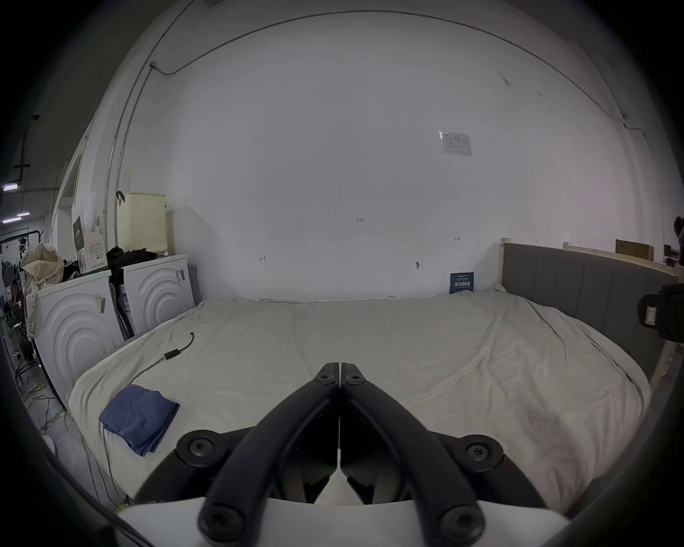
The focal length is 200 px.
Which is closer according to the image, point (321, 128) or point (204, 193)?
point (321, 128)

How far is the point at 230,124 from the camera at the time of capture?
3.590ft

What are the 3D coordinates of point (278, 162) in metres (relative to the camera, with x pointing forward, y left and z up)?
(1.135, 0.407, 0.723)

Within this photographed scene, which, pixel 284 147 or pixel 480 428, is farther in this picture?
pixel 284 147

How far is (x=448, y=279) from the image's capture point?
1.175 m

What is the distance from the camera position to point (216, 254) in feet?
4.255

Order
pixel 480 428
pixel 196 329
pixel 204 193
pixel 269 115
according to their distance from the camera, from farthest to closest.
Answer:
pixel 204 193
pixel 269 115
pixel 196 329
pixel 480 428

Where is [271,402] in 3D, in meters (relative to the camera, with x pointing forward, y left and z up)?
(0.388, 0.162, -0.295)

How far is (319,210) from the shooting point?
117.6 cm

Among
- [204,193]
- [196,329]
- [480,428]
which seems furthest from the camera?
[204,193]

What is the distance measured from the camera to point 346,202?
3.777ft

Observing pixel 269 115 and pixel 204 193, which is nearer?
pixel 269 115

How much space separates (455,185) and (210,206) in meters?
1.691

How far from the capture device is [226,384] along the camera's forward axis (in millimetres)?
435

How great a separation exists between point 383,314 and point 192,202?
1.597m

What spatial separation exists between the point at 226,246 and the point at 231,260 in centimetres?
10.6

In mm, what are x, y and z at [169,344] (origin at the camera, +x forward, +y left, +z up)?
(587, 691, -280)

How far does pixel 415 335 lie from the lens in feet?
2.206

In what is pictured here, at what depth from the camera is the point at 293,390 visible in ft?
1.425

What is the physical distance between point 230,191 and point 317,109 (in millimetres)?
808

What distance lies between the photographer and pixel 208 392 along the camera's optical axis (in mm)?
392

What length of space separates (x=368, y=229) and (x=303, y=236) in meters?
0.395

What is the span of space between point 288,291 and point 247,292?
1.041ft
